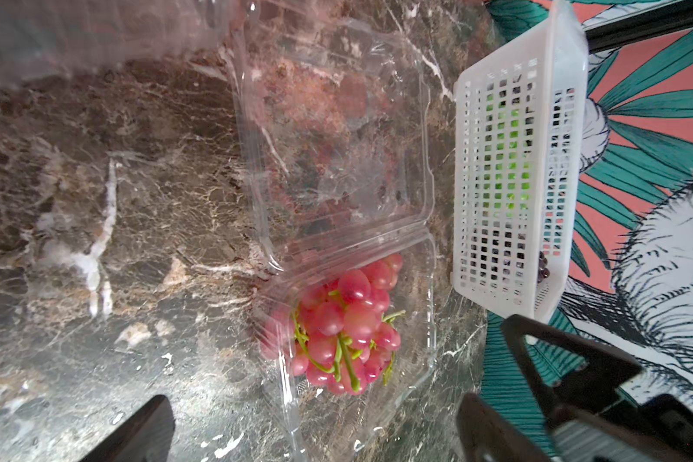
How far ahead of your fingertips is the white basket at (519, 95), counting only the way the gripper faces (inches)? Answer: 10.9
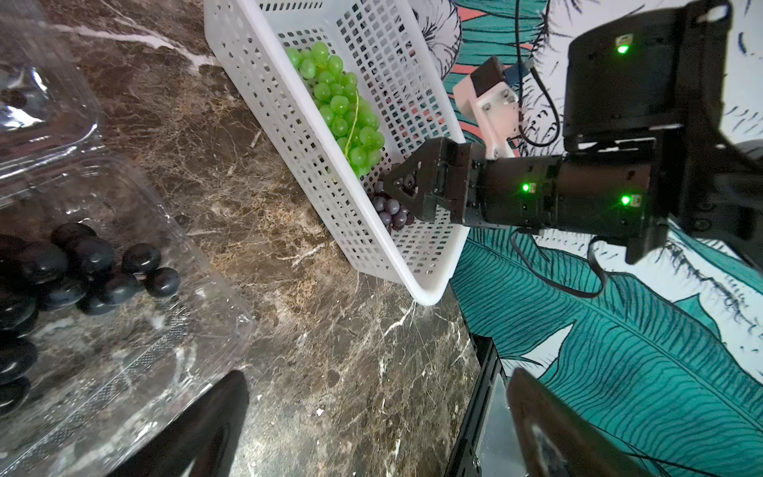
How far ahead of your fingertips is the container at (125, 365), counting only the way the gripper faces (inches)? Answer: 2.2
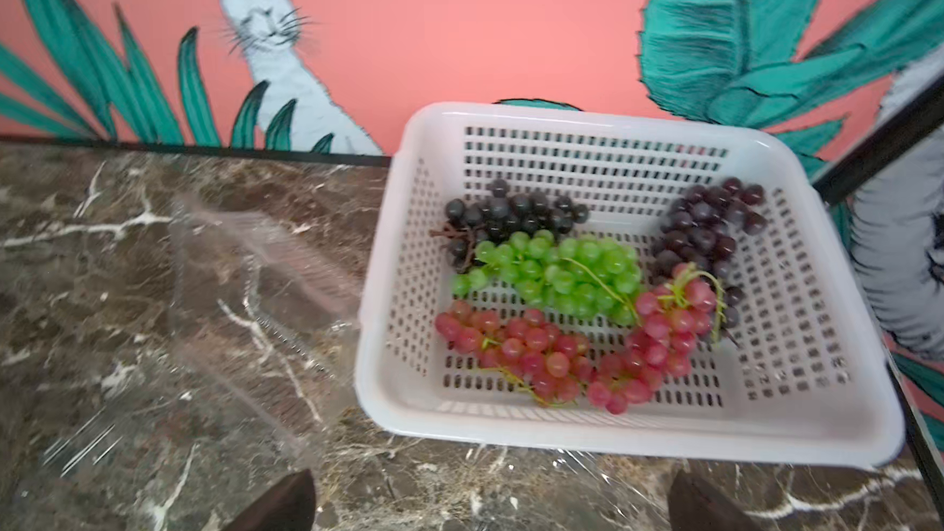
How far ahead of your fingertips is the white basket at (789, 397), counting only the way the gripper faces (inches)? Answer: 6.3
